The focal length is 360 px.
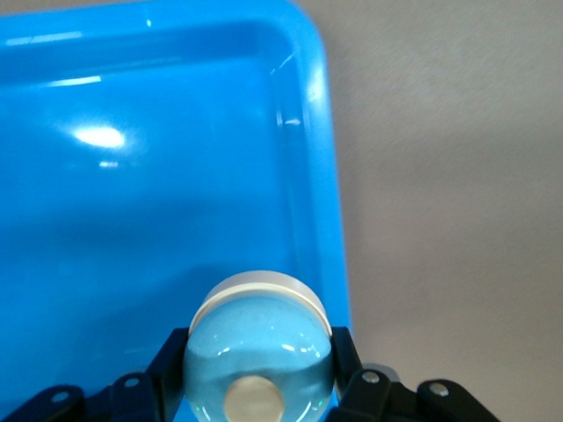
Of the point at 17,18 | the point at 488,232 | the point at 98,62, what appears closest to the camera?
the point at 17,18

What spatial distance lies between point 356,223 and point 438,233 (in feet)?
0.173

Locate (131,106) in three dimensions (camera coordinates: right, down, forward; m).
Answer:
(-0.085, -0.059, 0.202)

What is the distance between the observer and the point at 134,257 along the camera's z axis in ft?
0.711

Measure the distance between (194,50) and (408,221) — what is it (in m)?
0.158

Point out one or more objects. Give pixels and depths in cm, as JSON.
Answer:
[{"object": "blue bell", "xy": [258, 354], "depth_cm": 11.9}]

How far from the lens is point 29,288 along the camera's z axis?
8.62 inches

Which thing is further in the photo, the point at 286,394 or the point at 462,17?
the point at 462,17

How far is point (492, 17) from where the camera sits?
20.2 centimetres

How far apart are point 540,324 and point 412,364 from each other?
89mm

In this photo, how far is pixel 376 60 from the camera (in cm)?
20.4

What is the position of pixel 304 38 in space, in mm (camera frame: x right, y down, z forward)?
(11, -83, 171)

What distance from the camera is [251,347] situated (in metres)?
0.120

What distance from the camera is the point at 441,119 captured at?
0.210m

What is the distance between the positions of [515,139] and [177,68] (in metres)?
0.204

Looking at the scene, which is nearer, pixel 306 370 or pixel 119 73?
pixel 306 370

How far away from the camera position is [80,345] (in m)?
0.226

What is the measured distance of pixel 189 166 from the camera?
20.8 centimetres
